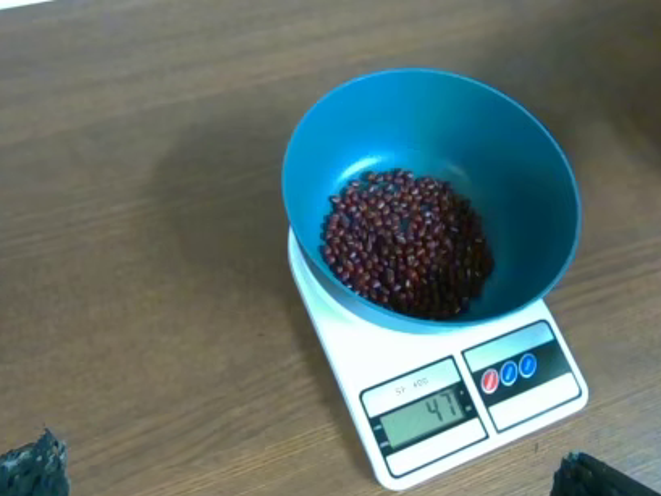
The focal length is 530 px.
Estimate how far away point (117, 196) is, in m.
0.39
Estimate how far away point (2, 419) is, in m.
0.32
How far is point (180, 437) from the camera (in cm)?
32.5
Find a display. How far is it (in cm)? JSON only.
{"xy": [433, 412], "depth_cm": 32.6}
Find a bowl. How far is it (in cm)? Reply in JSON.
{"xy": [419, 120], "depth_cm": 35.1}
